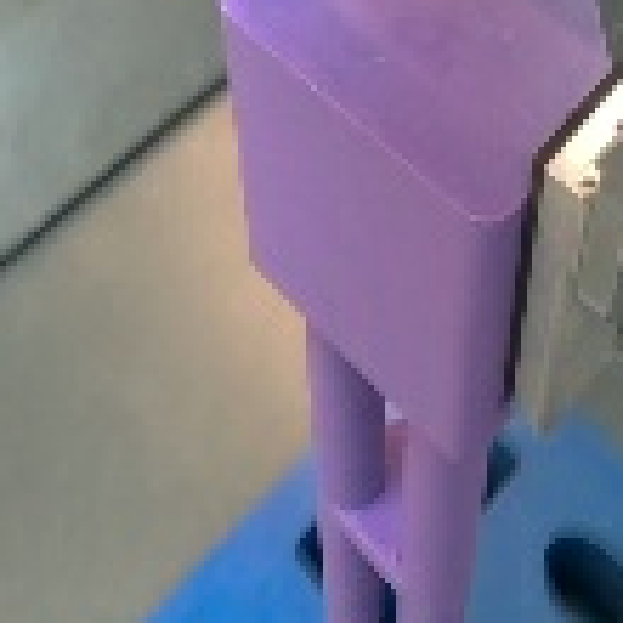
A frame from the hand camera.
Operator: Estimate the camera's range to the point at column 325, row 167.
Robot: approximately 0.128 m
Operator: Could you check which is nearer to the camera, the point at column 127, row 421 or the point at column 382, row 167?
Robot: the point at column 382, row 167
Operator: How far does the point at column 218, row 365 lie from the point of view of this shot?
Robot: approximately 0.475 m
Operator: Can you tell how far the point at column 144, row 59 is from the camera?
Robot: approximately 0.564 m
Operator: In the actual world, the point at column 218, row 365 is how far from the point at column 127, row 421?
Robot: approximately 0.052 m
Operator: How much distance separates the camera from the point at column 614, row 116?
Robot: approximately 0.105 m
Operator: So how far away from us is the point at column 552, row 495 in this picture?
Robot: approximately 0.364 m
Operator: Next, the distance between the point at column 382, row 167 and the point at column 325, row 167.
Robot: approximately 0.013 m
